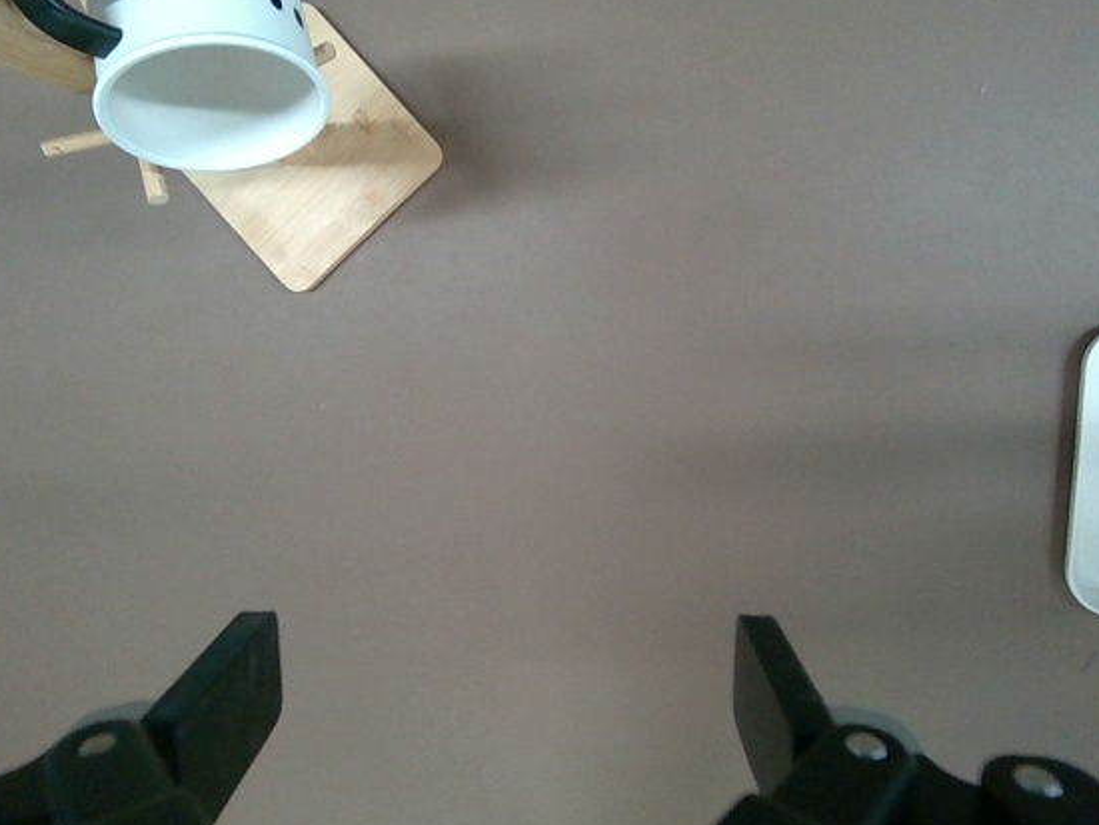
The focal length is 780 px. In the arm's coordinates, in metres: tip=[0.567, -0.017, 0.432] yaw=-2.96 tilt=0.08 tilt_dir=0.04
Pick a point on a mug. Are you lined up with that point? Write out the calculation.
Mug: pixel (210, 80)
Spot straight below the gripper: (590, 401)
Gap right in the image: about -0.161 m
Gap up in the image: about 0.180 m
Image right, in the arm's axes = (cos(yaw), sin(yaw)) = (cos(-2.96), sin(-2.96)) = (-0.984, -0.181)
Image up, in the arm's axes = (-sin(yaw), cos(yaw)) = (0.181, -0.984)
Move = gap right * image right + gap up * image up = -0.161 * (-0.984, -0.181) + 0.180 * (0.181, -0.984) = (0.191, -0.148) m
Goal = tip + move = (0.567, -0.017) + (0.191, -0.148) = (0.758, -0.165) m
Distance to move = sqrt(0.191^2 + (-0.148)^2) = 0.242 m
Lined up (within 0.02 m)? 0.242 >= 0.02, so no
